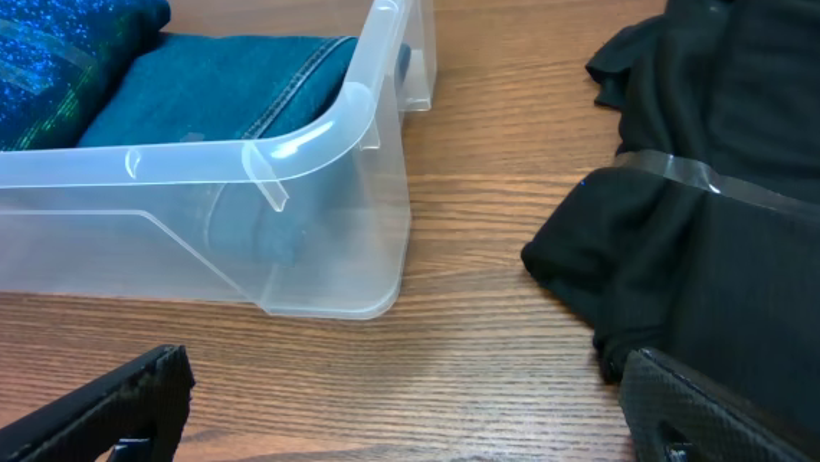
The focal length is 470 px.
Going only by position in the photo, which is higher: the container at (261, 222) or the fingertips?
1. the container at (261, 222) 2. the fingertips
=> 1
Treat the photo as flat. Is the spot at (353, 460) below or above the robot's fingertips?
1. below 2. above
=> 1
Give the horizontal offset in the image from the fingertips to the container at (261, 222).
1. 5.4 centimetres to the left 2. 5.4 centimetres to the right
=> 1
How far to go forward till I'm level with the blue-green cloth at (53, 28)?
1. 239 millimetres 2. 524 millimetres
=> 1
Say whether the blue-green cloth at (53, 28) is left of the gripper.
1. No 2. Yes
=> 2
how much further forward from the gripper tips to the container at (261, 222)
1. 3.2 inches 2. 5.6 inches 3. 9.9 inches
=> 1
